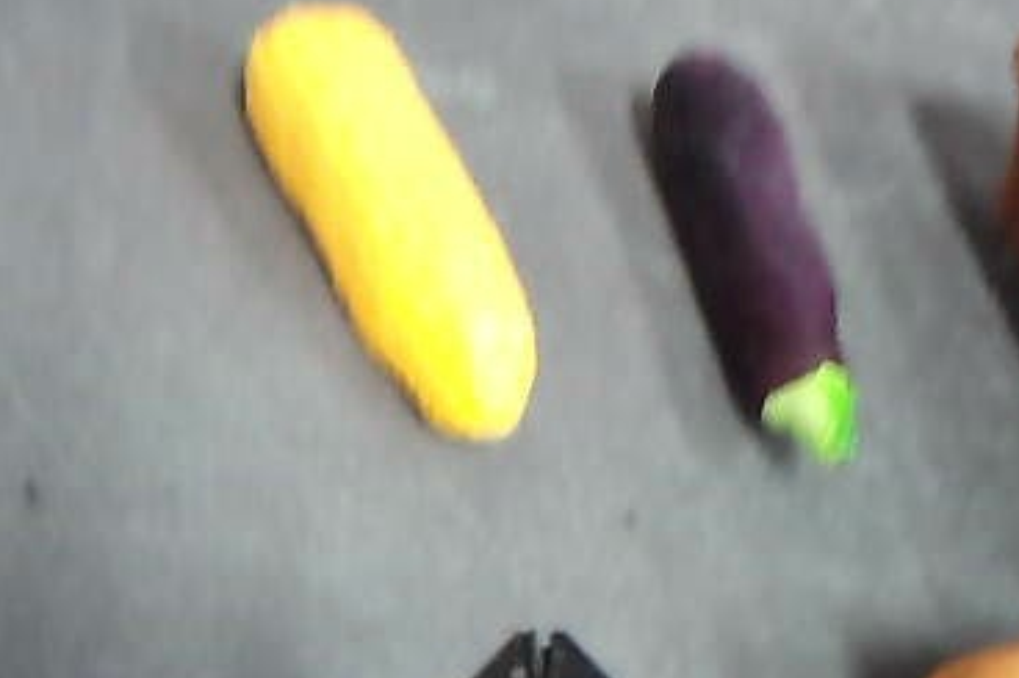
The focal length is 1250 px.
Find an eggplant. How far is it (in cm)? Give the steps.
Position in the image: (743, 236)
Edge pixels: (691, 281), (817, 239)
Apparent size = √((817 - 691)² + (281 - 239)²) = 133 px
Physical size ≈ 4.2 cm
Depth = focal length × physical size / apparent size = 1250 × 4.2 / 133 = 39.5 cm
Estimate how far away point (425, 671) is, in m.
0.276
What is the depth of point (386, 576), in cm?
28.6
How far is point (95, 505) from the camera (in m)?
0.265
